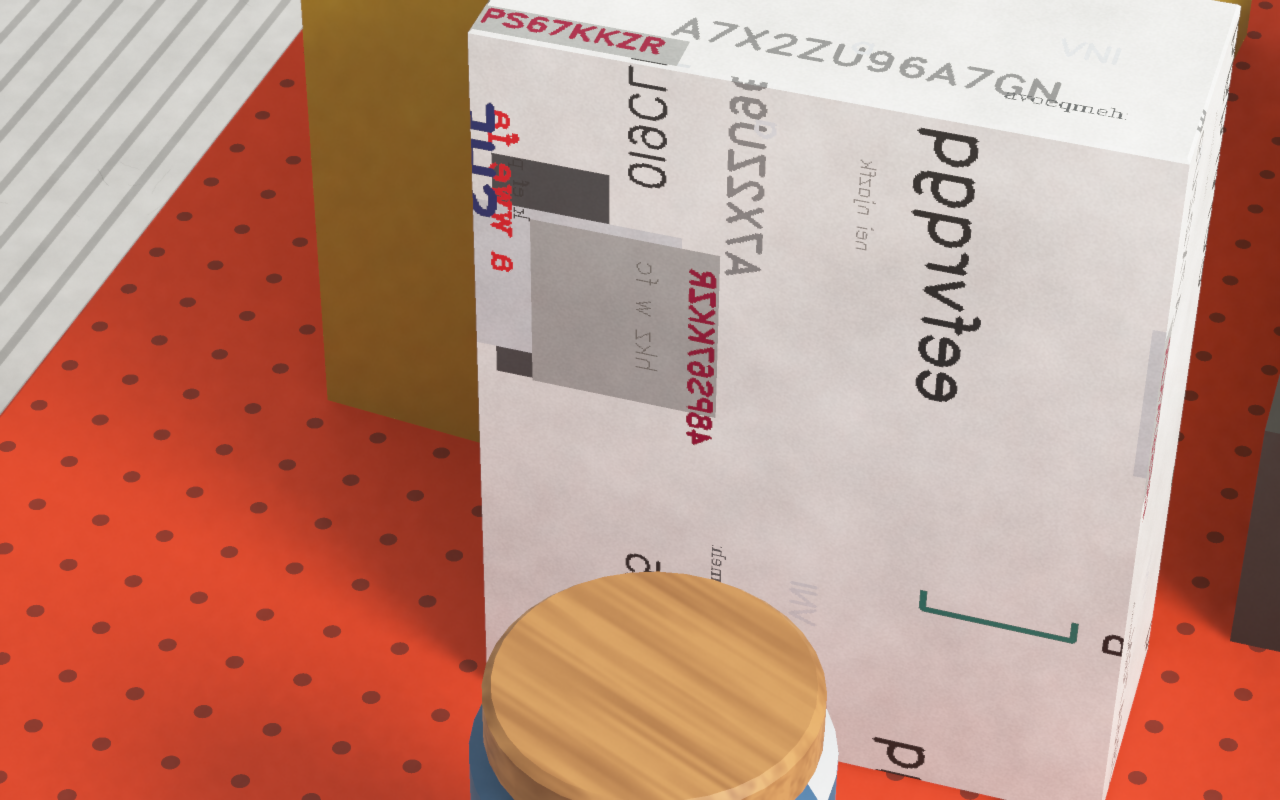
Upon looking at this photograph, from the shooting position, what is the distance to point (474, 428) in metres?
0.965

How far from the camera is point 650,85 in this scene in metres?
0.753

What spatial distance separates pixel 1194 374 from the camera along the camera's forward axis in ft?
3.265

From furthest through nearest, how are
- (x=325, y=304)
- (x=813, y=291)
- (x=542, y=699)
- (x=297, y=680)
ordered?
(x=325, y=304) > (x=297, y=680) > (x=813, y=291) > (x=542, y=699)

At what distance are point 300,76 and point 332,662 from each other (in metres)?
0.283

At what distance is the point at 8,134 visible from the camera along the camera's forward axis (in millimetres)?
2645

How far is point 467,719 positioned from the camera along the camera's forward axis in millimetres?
881

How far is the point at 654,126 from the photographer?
759 mm

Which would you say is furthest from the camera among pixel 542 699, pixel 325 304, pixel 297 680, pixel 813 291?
pixel 325 304

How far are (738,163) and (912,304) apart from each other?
5.2 cm

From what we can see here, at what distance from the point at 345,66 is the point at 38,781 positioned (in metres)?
0.208

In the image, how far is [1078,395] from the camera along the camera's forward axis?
77.0 cm

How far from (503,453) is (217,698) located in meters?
0.113

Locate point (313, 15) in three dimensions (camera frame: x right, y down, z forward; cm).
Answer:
(-8.8, -10.4, 89.5)

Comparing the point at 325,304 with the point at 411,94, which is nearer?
the point at 411,94

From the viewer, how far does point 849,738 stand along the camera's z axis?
0.862 m

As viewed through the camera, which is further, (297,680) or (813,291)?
(297,680)

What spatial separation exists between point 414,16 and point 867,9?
16.1cm

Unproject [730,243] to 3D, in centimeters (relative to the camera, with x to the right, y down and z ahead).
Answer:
(2.1, -3.6, 77.4)

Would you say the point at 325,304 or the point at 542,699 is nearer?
the point at 542,699

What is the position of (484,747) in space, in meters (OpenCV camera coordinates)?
(-0.034, 0.075, 0.720)

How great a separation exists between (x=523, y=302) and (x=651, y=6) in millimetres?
83

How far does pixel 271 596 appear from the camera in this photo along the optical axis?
917mm
